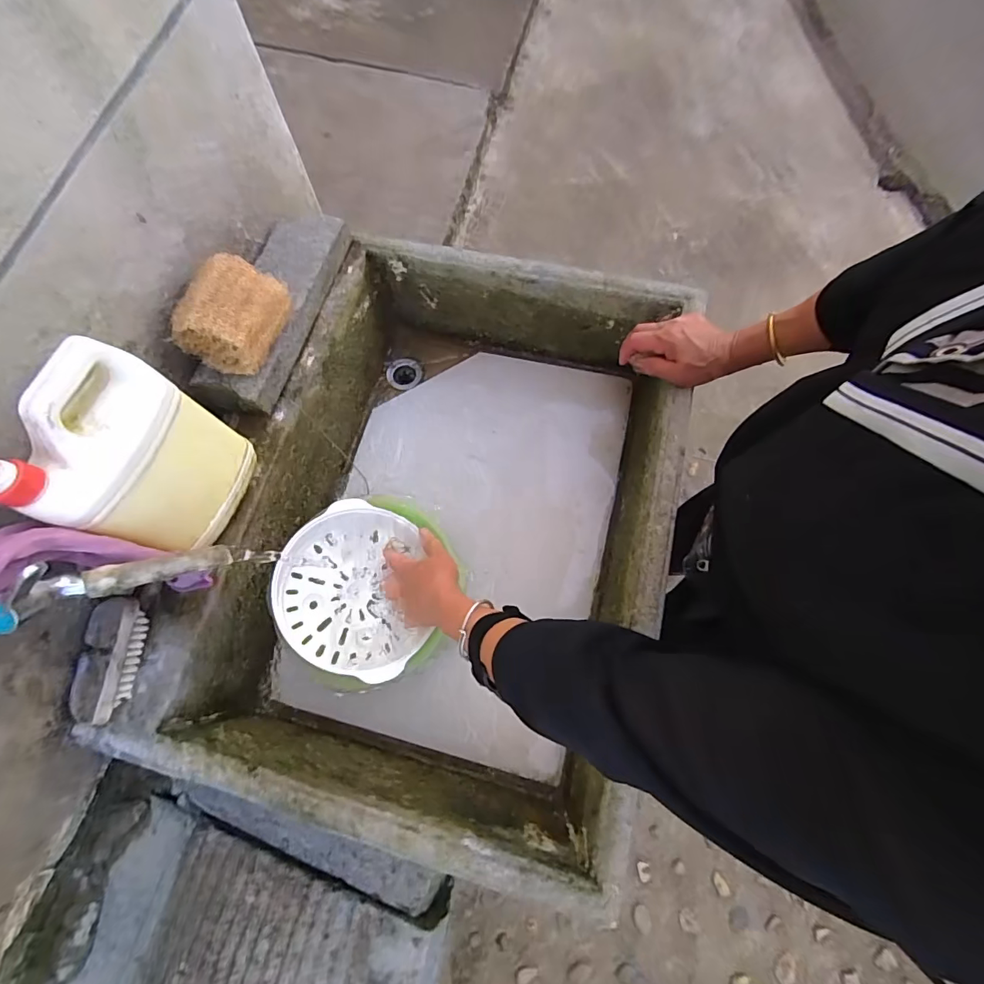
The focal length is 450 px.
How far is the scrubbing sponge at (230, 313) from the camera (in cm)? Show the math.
Opposite edges: (259, 269), (203, 364)
Actual size parallel to the image plane ≈ 12.3 cm
Apparent size = √((259 − 203)² + (364 − 269)²) = 110 px
Distance from the camera = focal length × actual size ÷ apparent size = 450 × 12.3 ÷ 110 = 50.3 cm
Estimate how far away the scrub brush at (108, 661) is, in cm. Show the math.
Opposite edges: (126, 596), (91, 726)
Actual size parallel to the image plane ≈ 13.8 cm
Apparent size = √((126 − 91)² + (726 − 596)²) = 135 px
Distance from the camera = focal length × actual size ÷ apparent size = 450 × 13.8 ÷ 135 = 46.0 cm
